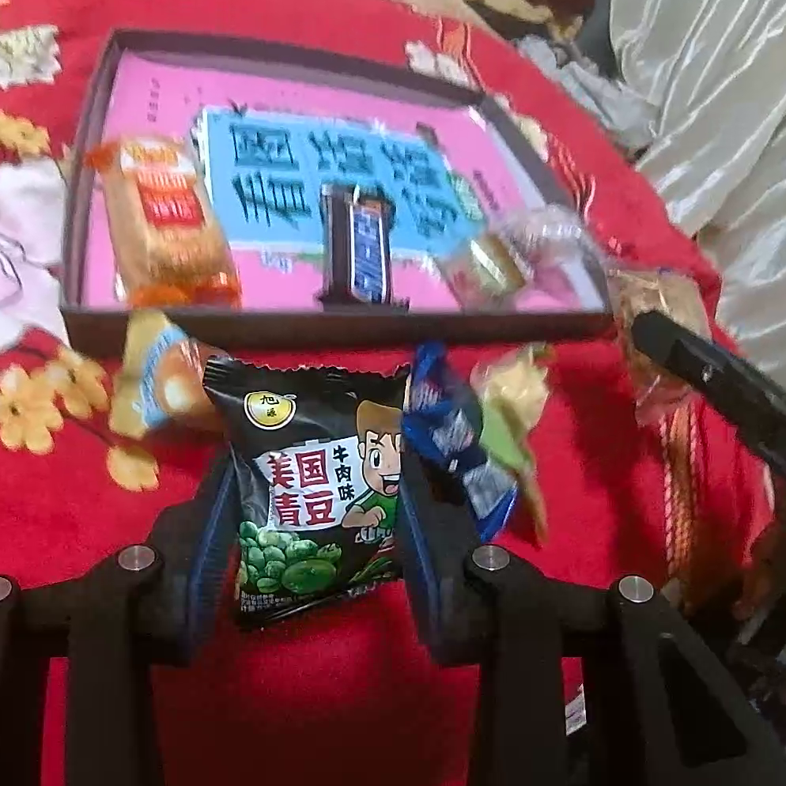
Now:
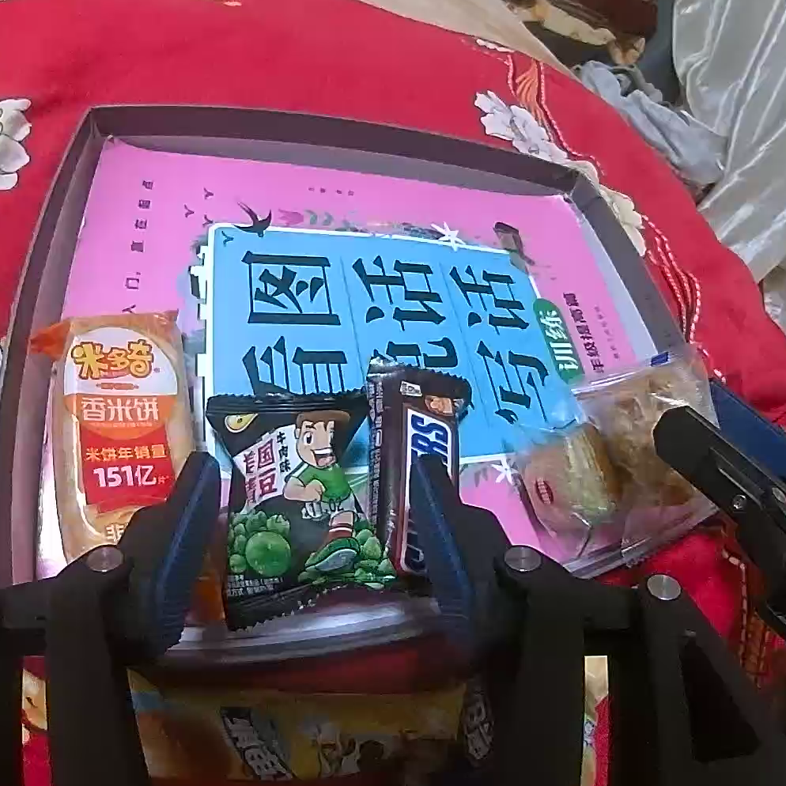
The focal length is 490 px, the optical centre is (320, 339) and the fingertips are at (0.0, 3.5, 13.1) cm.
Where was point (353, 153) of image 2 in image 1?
[309, 71]
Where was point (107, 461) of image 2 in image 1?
[158, 202]
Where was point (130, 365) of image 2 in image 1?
[164, 159]
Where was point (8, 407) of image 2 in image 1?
[76, 183]
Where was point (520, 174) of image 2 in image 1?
[438, 94]
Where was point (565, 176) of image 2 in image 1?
[474, 96]
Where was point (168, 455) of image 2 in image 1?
[197, 203]
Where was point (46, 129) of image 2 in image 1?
[69, 49]
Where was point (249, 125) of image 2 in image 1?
[231, 48]
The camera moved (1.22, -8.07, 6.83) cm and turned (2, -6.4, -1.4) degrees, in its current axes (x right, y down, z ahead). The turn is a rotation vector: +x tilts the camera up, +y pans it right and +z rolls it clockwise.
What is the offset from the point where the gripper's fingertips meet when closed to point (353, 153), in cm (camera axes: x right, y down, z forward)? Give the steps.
Same point in image 1: (309, 71)
Lens distortion: too large to triangulate
Estimated depth ≈ 25.2 cm
Right of the camera ≈ 1.8 cm
Down from the camera ≈ -10.1 cm
From the fingertips = (right, down, depth) − fingertips = (1.8, -10.1, 25.2) − (0.0, 3.5, 13.1) = (1.8, -13.6, 12.1) cm
Is that point where the fingertips would close? no
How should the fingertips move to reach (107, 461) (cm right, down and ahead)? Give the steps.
Same point in image 1: (158, 202)
Lens distortion: too large to triangulate
Estimated depth ≈ 11.9 cm
Right of the camera ≈ -5.7 cm
Down from the camera ≈ 3.3 cm
From the fingertips = (right, down, depth) − fingertips = (-5.7, 3.3, 11.9) − (0.0, 3.5, 13.1) = (-5.7, -0.2, -1.2) cm
Is that point where the fingertips would close? no
